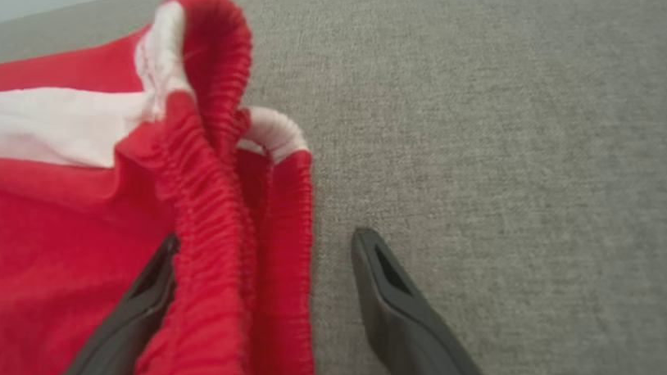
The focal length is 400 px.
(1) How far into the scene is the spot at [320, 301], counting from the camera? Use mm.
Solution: I'd say 86 millimeters.
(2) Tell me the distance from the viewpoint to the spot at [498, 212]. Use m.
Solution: Close to 0.095 meters.
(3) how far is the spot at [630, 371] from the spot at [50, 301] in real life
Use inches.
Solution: Approximately 4.6 inches.
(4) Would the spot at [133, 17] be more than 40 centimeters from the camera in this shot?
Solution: No.
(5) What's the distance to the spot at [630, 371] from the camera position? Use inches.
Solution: Looks like 2.8 inches.
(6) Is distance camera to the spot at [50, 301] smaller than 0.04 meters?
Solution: No.
